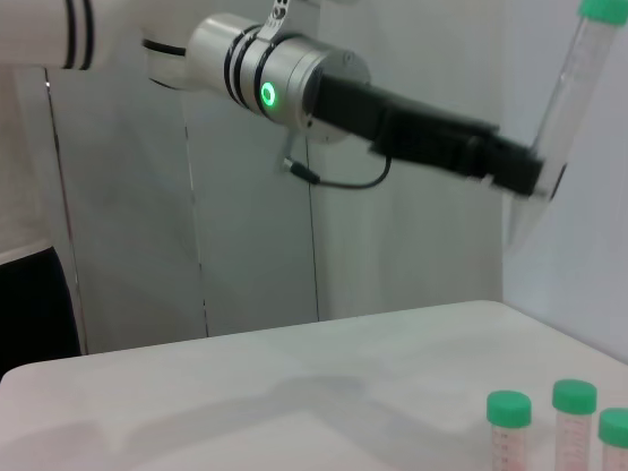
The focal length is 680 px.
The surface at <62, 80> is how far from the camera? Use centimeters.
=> About 198.6 centimeters
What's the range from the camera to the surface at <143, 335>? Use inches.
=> About 86.6 inches
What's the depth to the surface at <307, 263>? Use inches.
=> About 87.7 inches
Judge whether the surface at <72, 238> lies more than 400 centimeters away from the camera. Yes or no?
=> No
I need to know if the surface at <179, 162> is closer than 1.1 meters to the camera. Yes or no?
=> No
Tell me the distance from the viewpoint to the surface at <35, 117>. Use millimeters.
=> About 1998 millimeters
